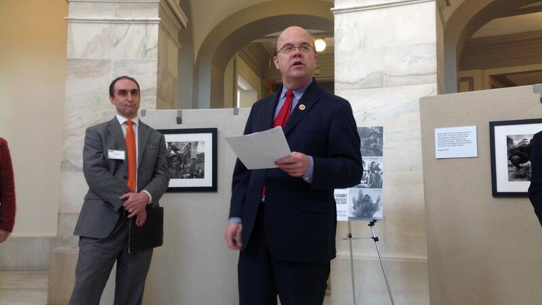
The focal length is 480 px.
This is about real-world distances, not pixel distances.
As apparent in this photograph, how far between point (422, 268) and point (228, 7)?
20.4 ft

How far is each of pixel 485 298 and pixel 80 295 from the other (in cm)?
284

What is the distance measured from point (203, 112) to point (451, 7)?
5165mm

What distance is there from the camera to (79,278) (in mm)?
3000

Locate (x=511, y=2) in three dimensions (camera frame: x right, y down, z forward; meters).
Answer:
(3.71, -2.31, 7.38)

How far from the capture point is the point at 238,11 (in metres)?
8.89

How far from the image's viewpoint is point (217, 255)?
4152 mm

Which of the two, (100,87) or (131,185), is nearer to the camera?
(131,185)

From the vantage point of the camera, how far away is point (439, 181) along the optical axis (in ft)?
12.5

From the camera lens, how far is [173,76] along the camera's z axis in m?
5.79

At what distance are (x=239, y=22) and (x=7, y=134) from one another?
4355 millimetres

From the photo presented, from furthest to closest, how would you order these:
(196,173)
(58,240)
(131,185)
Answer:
1. (58,240)
2. (196,173)
3. (131,185)

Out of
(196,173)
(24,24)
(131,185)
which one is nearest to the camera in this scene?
(131,185)

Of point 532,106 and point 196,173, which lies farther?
point 196,173

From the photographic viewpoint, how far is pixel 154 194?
3.25 metres

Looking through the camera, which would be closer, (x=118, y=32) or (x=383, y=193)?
(x=383, y=193)

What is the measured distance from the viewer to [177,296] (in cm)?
415

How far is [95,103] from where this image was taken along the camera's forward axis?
524 centimetres

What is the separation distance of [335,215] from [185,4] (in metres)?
7.15

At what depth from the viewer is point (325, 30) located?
357 inches

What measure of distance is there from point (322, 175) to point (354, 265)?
113 inches

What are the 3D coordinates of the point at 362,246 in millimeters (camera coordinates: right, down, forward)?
(867, 886, 4527)

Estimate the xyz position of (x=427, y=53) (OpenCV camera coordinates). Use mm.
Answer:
(1474, -933, 4508)
